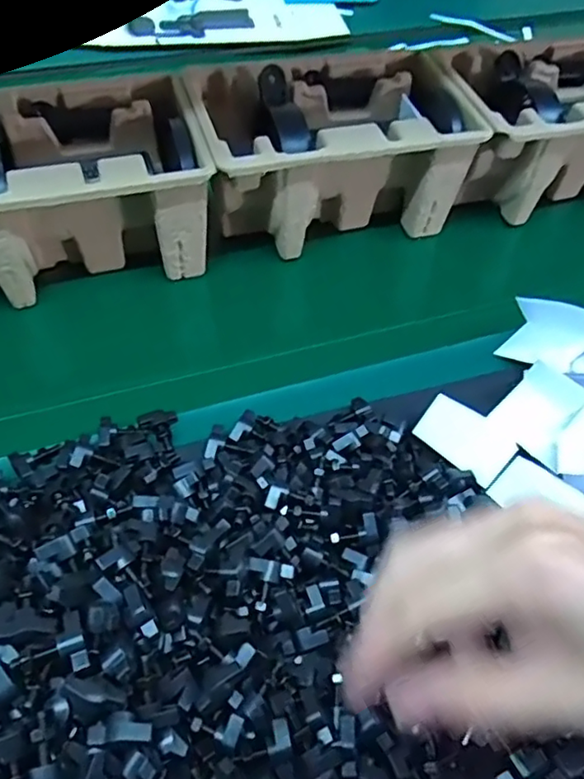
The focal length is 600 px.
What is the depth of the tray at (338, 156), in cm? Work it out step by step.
Edge pixels: (202, 132), (491, 132)
Physical size ≈ 25.2 cm
Size in pixels = 491 - 202 = 289 px
Distance from the camera = focal length * physical size / size in pixels = 600 * 25.2 / 289 = 52.3 cm
